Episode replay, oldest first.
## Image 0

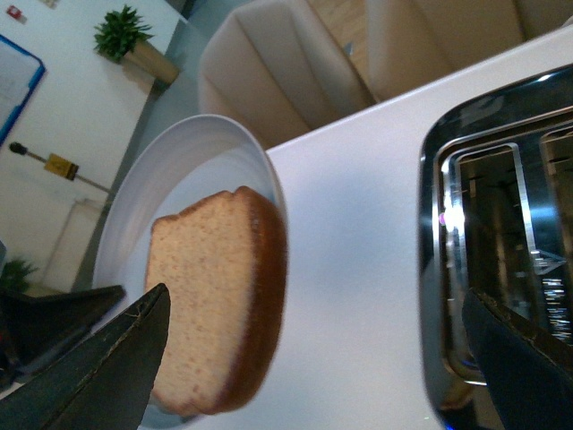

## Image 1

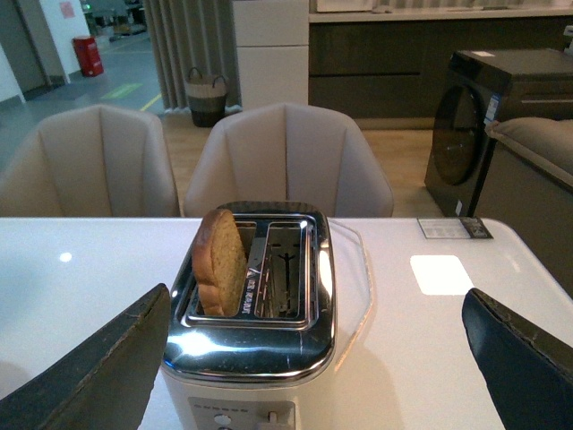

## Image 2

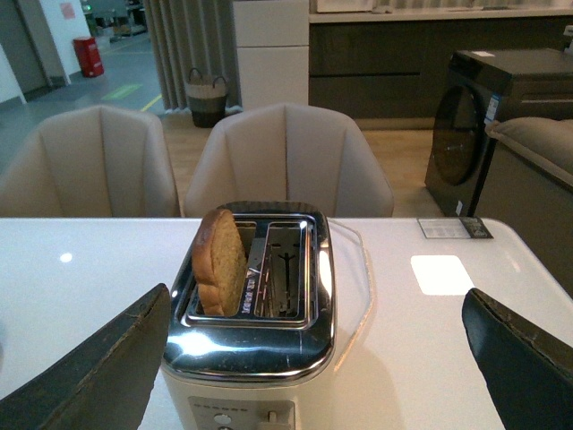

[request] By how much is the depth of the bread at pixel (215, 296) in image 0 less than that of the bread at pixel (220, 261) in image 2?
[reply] 142 mm
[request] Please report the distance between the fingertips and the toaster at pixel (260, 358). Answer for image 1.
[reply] about 182 mm
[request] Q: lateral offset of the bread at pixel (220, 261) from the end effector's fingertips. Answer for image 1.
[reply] 69 mm to the left
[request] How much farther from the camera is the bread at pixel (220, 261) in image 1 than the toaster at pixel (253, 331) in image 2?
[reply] 43 mm
